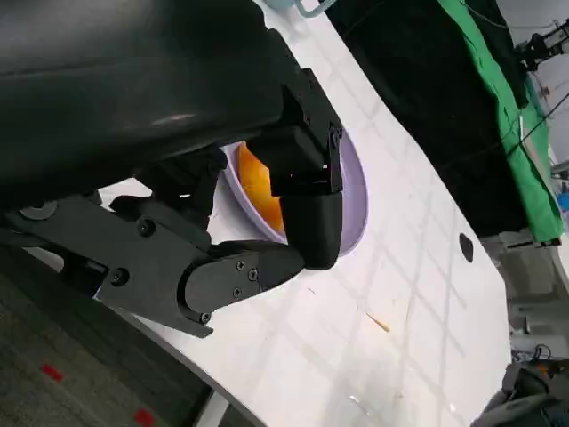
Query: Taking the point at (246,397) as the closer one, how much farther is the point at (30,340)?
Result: The point at (30,340) sits 47.6 centimetres further back.
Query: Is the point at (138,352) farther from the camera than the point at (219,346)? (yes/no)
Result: yes
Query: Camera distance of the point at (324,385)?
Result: 30.5 centimetres, roughly.
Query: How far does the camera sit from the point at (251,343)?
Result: Somewhere near 26.5 centimetres.
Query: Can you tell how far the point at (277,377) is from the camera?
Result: Roughly 27.4 centimetres.
